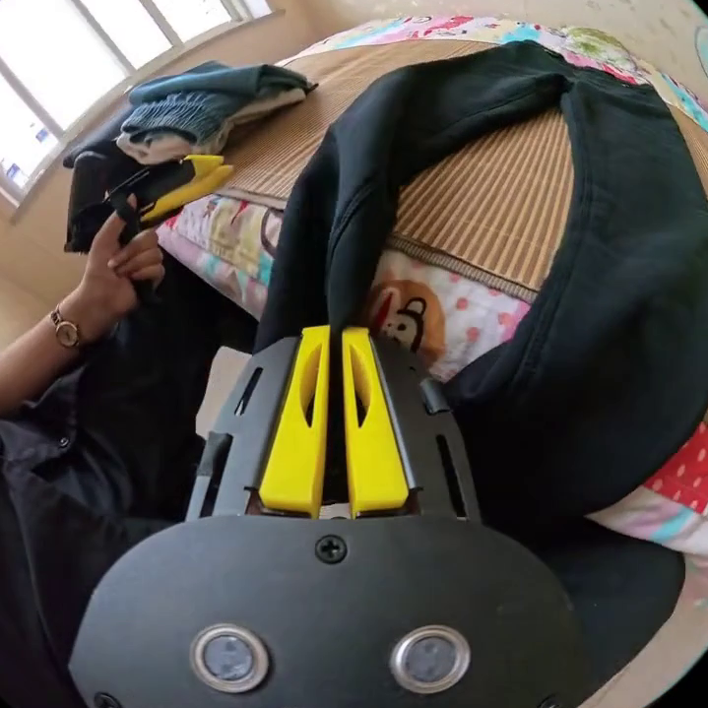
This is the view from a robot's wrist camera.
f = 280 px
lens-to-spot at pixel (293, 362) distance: 9.8 cm
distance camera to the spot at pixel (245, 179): 28.4 cm
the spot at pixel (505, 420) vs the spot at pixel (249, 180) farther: the spot at pixel (249, 180)
